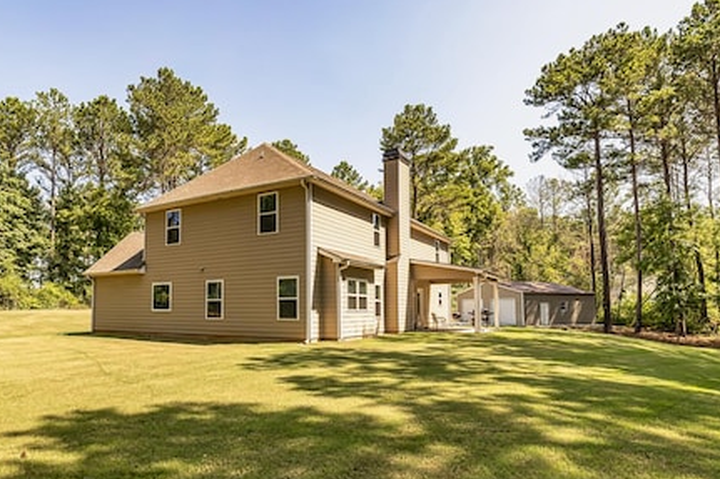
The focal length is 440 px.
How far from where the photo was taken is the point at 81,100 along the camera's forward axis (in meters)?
31.6

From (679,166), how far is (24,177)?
44.0 meters

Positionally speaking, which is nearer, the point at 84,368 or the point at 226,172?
the point at 84,368

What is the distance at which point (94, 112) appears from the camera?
31.8 meters

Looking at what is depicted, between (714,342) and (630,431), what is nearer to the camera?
(630,431)

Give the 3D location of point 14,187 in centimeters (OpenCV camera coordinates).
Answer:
(-2472, -376, 2867)

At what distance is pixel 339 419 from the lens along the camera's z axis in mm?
4655

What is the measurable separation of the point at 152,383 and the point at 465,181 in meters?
30.8

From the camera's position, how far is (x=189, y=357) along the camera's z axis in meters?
9.16

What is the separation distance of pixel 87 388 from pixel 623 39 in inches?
1012

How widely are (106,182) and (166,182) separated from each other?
647cm

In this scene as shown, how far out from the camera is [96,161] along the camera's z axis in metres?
32.7

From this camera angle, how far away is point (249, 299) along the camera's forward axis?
1409 cm

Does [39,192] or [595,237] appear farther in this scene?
[595,237]

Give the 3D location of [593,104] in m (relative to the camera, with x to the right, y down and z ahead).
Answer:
(11.08, -6.40, 24.03)

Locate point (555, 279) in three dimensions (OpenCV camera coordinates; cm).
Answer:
(1703, 383, 4203)

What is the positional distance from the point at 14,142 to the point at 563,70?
118 ft

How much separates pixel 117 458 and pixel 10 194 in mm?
33659

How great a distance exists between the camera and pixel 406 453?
3692mm

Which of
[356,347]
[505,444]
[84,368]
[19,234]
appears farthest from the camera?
[19,234]

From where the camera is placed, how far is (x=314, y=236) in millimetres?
13753

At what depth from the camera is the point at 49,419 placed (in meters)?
4.19

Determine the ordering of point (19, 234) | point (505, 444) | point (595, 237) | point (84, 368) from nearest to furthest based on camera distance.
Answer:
point (505, 444) → point (84, 368) → point (19, 234) → point (595, 237)
